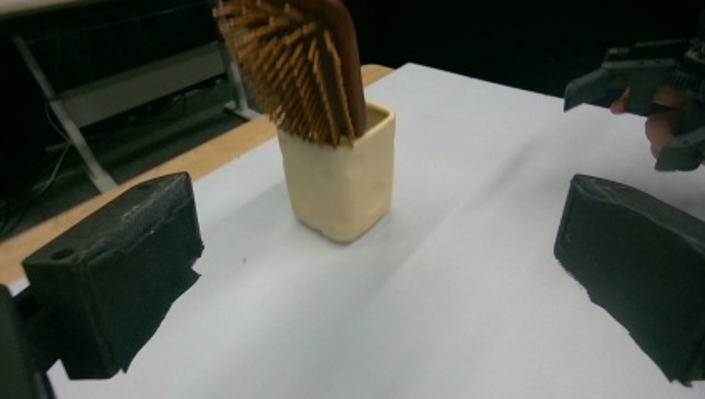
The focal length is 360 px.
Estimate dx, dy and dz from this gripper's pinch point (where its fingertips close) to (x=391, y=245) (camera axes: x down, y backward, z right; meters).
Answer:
(0.037, -0.226, 0.028)

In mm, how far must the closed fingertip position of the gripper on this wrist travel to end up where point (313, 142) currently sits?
172

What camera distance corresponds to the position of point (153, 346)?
26.7 centimetres

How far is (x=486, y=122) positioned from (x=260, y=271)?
37.2 centimetres

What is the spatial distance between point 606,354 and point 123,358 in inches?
11.89

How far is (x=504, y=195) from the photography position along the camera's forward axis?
38.7 centimetres

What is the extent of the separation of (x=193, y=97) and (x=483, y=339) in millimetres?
2219

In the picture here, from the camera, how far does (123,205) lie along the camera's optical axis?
7.0cm

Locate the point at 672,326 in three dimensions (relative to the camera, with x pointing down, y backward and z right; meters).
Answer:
(0.022, -0.063, 0.056)

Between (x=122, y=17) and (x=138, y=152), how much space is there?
566 mm

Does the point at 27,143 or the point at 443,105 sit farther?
the point at 27,143

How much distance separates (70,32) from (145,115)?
0.615 metres

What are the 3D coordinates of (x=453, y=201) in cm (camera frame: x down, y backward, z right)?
(0.4, -38.2, 10.9)

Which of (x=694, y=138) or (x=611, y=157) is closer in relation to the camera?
(x=694, y=138)

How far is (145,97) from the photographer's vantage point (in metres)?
1.530

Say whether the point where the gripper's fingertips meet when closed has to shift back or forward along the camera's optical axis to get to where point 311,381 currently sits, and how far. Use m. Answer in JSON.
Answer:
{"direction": "forward", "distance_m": 0.132}

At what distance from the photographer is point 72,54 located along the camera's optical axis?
4.431 ft

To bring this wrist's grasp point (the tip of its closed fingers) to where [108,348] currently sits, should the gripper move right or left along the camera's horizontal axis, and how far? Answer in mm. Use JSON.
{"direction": "left", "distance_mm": 51}

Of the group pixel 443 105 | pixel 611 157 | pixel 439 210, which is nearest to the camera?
pixel 439 210

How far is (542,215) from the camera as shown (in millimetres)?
361

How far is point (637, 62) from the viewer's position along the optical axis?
0.984 ft

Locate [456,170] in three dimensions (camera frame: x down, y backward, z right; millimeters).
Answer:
(-33, -424, 124)

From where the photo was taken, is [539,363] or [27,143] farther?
[27,143]

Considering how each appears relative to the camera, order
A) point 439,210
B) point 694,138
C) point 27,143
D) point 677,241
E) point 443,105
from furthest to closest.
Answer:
point 27,143 > point 443,105 > point 439,210 > point 694,138 > point 677,241

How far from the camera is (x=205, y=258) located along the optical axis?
333 millimetres

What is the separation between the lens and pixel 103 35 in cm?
140.9

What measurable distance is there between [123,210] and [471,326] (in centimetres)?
26.2
